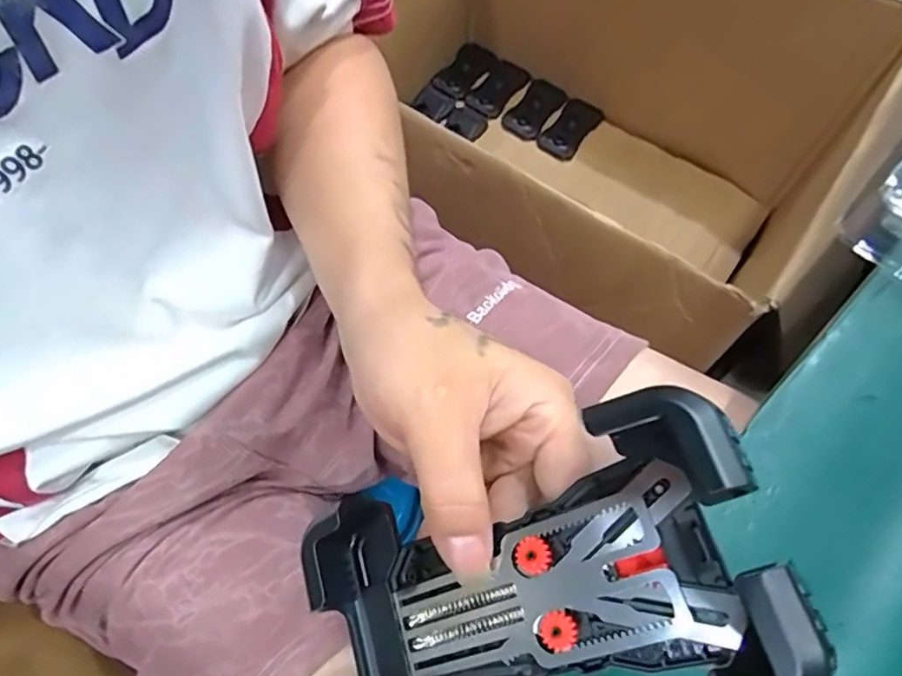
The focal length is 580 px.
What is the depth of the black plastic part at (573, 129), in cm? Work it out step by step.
Opposite edges: (590, 104), (549, 154)
Real size ≈ 9.8 cm
Apparent size = sqrt((590 - 549)^2 + (154 - 104)^2) = 65 px
Depth = focal length * real size / apparent size = 580 * 9.8 / 65 = 87.4 cm
